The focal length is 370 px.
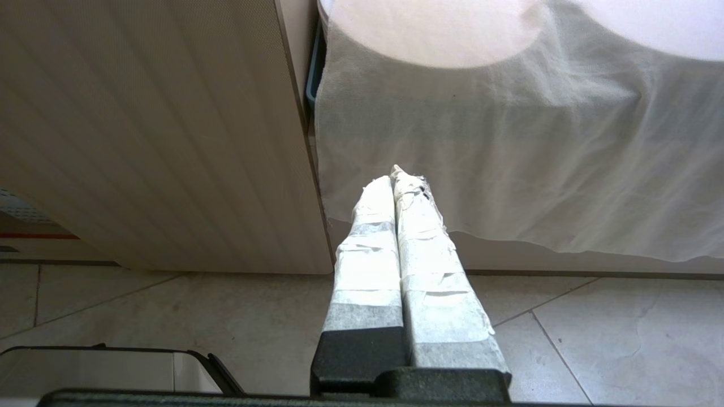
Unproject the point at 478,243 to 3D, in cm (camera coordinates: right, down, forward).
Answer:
(18.8, 5.9, 58.5)

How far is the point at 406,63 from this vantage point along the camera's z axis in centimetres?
32.5

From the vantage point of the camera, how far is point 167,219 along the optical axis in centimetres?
52.3

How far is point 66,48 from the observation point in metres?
0.28

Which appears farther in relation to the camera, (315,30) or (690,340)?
(690,340)

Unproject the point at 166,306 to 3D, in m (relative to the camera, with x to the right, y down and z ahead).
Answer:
(-0.391, 0.198, 0.713)

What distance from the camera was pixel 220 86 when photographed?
1.019 feet

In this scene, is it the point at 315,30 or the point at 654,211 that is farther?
the point at 654,211

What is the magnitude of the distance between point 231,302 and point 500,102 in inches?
24.19

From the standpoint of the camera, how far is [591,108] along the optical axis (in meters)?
0.35

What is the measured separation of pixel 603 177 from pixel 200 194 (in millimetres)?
489

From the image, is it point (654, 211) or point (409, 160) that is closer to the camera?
point (409, 160)

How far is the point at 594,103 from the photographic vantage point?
1.139 feet

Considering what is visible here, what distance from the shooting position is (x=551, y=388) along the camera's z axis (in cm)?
61.7

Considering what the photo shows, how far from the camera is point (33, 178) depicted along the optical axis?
44.0 cm

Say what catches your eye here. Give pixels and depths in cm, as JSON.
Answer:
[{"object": "white cloth", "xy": [508, 141], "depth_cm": 37.2}]

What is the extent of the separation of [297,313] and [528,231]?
44.2 centimetres

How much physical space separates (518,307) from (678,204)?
12.96 inches
